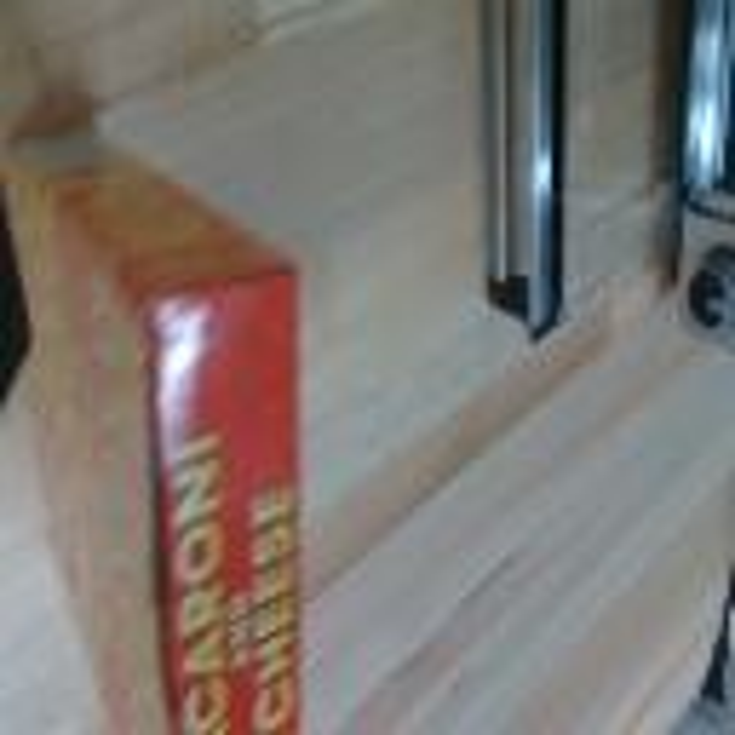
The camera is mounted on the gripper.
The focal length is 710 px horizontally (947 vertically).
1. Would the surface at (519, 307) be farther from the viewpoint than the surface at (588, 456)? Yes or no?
No.
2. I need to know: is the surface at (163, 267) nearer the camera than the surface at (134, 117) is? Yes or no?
Yes.
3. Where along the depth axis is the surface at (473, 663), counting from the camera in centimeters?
50.3 cm.
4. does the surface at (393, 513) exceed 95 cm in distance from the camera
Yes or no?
No.
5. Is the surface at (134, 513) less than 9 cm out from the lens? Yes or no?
No.
